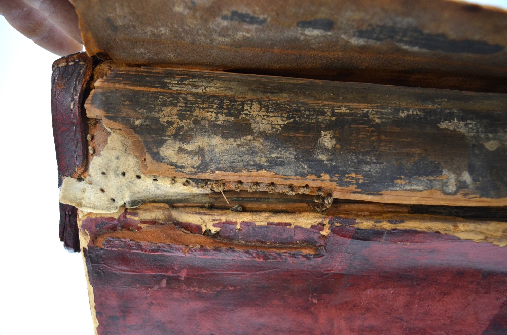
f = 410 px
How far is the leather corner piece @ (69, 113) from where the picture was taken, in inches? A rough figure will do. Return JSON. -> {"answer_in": 8}
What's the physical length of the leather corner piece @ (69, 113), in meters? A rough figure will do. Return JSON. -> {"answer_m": 0.07}
